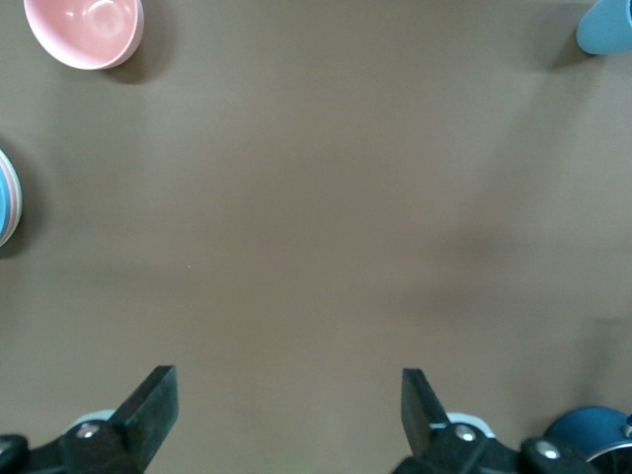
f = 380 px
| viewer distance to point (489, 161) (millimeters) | 514 |
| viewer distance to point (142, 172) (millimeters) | 541 |
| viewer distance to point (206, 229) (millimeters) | 554 |
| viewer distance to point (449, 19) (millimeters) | 478 |
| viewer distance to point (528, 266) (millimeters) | 545 |
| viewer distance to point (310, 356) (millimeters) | 593 |
